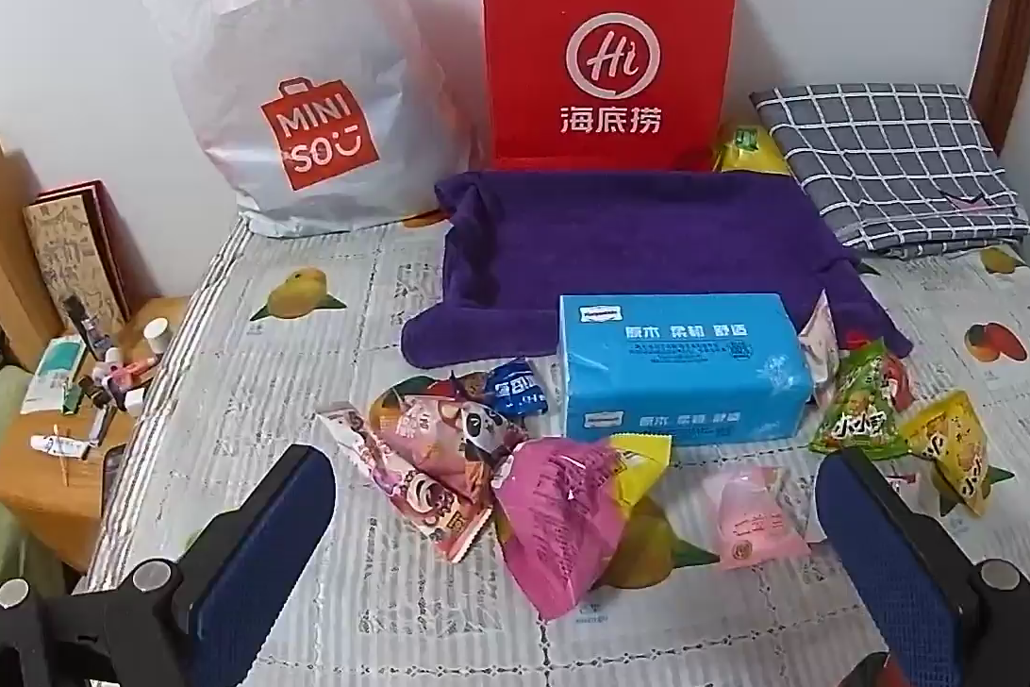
The blue tissue pack is approximately 9.9 centimetres in width.
The pink panda packet at (x=755, y=530) lies at a distance from the red paper bag at (x=609, y=24) of about 41.3 centimetres.
The distance from the camera to the pink panda packet at (x=755, y=530) is 29.1 centimetres.
Of the two, the blue tissue pack and the red paper bag at (x=609, y=24), the one nearest the camera is the blue tissue pack.
The distance of the purple cloth tray at (x=530, y=237) from the white MINISO bag at (x=310, y=88) is about 23.9 centimetres.
